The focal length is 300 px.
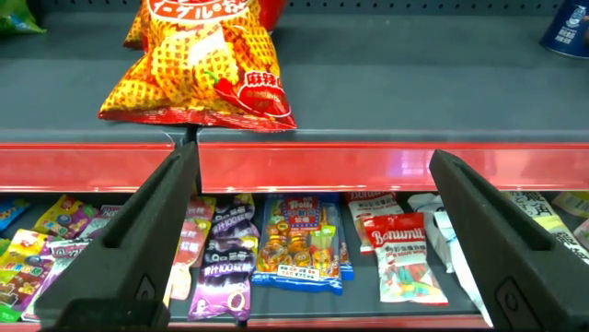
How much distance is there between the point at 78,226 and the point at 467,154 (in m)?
0.71

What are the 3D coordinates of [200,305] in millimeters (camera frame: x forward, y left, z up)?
(516, 159, -227)

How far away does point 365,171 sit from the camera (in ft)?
0.81

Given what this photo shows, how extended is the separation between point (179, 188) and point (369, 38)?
365 millimetres

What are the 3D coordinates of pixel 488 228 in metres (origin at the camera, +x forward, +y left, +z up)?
(0.087, -0.056, -0.016)

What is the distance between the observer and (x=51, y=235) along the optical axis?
23.49 inches

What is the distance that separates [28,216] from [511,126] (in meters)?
0.83

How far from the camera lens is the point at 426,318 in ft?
1.68

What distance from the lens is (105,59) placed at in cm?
33.7

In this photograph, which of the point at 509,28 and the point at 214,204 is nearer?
the point at 509,28

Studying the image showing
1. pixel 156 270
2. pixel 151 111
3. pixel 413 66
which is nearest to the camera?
pixel 156 270

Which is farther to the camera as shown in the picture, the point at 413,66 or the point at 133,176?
the point at 413,66

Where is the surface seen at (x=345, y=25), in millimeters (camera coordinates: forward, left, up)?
(422, -72, 203)

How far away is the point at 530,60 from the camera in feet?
1.18

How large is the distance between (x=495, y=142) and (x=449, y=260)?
0.38 metres

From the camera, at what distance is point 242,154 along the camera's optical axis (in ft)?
0.78

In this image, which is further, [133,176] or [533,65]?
[533,65]

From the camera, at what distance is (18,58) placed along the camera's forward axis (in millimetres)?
336

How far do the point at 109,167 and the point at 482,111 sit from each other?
327mm

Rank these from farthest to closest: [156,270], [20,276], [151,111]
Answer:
1. [20,276]
2. [151,111]
3. [156,270]

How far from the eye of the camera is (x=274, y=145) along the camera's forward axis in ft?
0.77

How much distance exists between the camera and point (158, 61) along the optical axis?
0.694 ft

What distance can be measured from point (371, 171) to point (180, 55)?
0.17 metres
